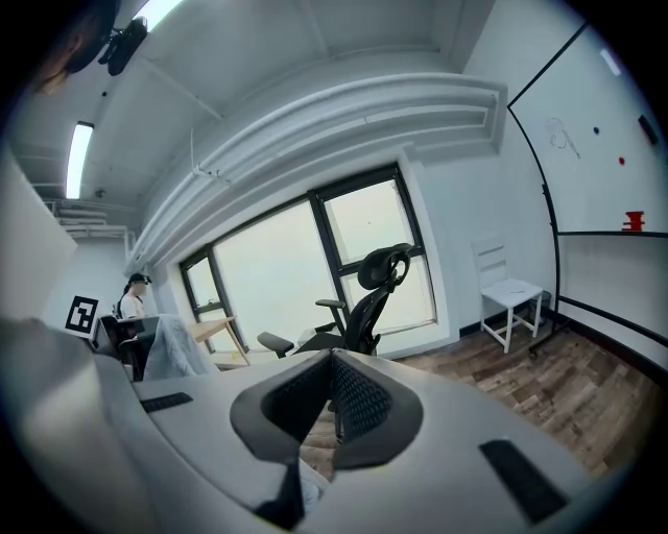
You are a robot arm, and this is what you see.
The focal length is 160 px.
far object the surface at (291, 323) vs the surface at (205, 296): the surface at (205, 296)
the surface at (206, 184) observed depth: 1.11 m
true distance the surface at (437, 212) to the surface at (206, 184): 2.04 m
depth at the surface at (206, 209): 1.47 m
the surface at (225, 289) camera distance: 1.99 m
